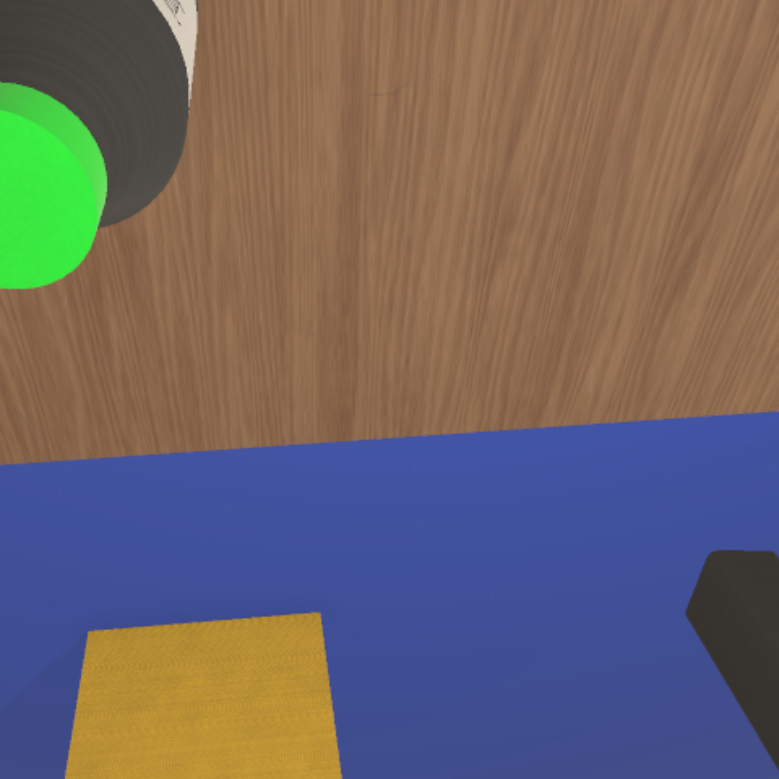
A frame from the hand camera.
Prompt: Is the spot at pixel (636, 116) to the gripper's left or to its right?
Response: Right

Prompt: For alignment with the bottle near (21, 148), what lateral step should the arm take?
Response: Left by 4.1 centimetres

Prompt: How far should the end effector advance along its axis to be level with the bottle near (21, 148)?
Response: 5.2 centimetres

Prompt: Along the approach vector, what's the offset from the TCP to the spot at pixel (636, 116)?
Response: 23.3 centimetres

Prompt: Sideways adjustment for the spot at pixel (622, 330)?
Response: Right by 15.3 centimetres

